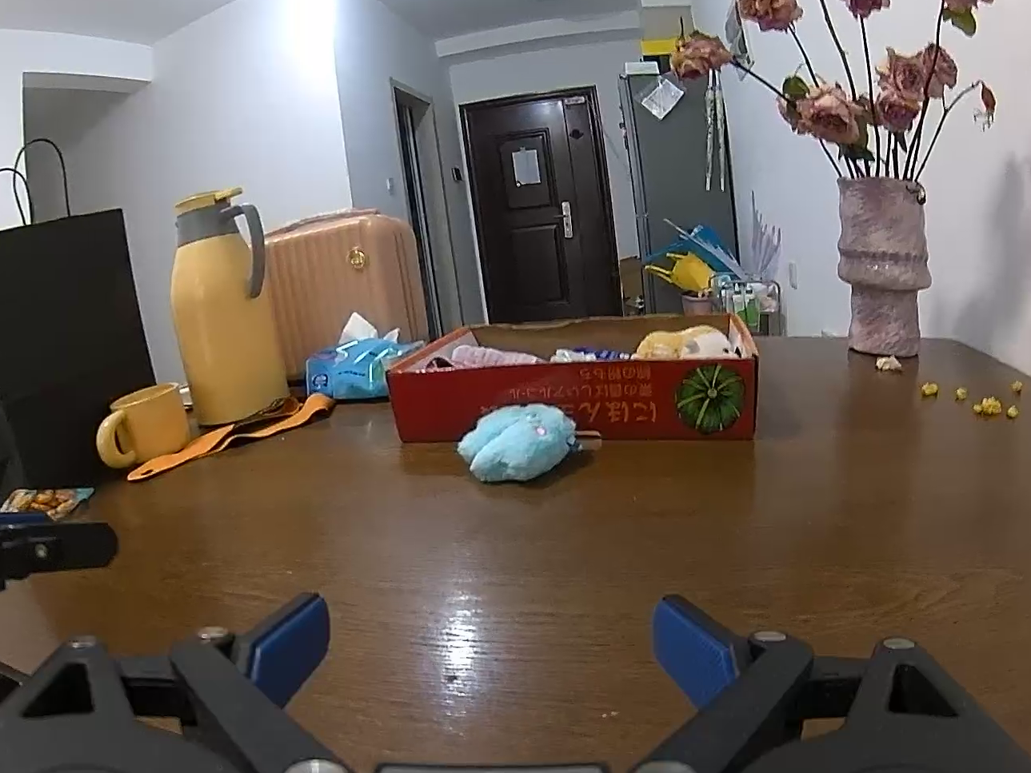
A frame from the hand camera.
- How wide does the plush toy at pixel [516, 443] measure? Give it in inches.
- That'd be about 3.6 inches.
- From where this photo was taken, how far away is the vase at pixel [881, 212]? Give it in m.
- Roughly 0.581 meters.
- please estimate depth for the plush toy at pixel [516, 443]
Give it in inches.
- 17.2 inches.
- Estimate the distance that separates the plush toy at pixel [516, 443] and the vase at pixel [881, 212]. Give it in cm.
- That's roughly 57.3 centimeters.
